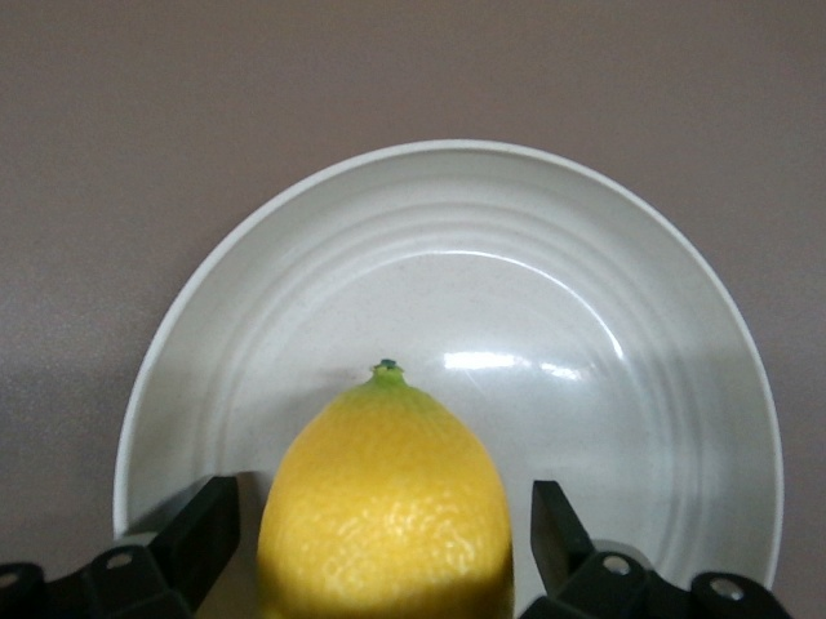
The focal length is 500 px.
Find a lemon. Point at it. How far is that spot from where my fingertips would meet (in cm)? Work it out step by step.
Where the fingertips would meet: at (385, 504), depth ≈ 16.4 cm
Lemon: at (385, 522), depth ≈ 10.1 cm
Ahead = object depth - fingertip depth = 10.1 - 16.4 = -6.3 cm
Right of the fingertips ≈ 0.4 cm
Down from the fingertips ≈ -2.0 cm
Total distance = √(ahead² + right² + down²) = √((-6.3)² + 0.4² + (-2.0)²) = 6.6 cm
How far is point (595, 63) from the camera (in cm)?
19.5
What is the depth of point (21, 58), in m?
0.153
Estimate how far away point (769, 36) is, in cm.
21.5
